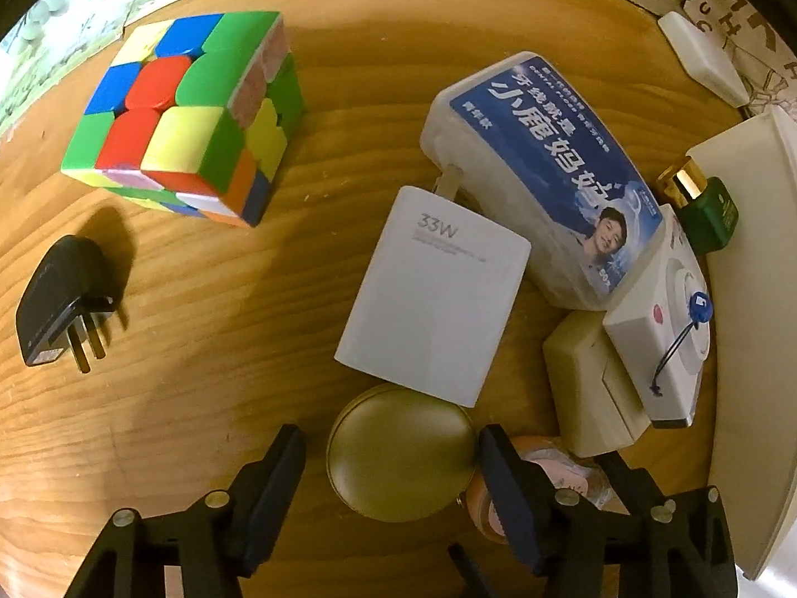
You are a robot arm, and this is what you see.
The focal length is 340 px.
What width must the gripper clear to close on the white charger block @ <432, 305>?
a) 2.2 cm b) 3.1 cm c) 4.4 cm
c) 4.4 cm
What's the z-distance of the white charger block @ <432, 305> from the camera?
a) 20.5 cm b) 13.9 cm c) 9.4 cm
c) 9.4 cm
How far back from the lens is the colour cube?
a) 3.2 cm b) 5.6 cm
b) 5.6 cm
